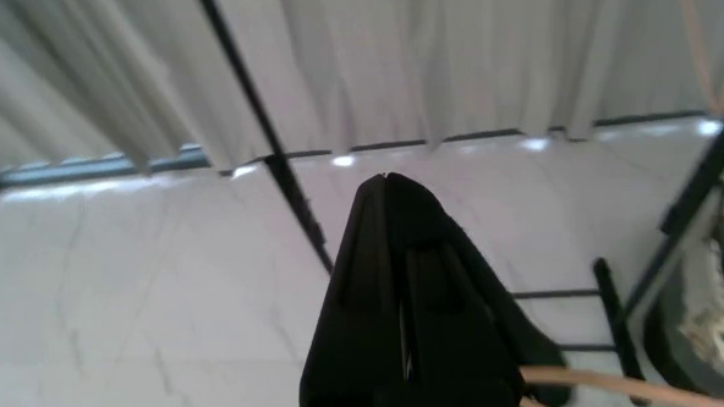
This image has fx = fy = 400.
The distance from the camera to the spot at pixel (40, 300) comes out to one hundred fifty-nine centimetres.
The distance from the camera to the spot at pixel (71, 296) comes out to one hundred fifty-seven centimetres.
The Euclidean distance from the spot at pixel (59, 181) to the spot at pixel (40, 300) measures sixty-nine centimetres.
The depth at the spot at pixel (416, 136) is one hundred sixty-seven centimetres.
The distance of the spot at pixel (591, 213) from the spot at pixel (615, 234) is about ten centimetres.
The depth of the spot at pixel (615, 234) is one hundred twenty-eight centimetres.
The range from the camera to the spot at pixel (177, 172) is one hundred eighty-seven centimetres.
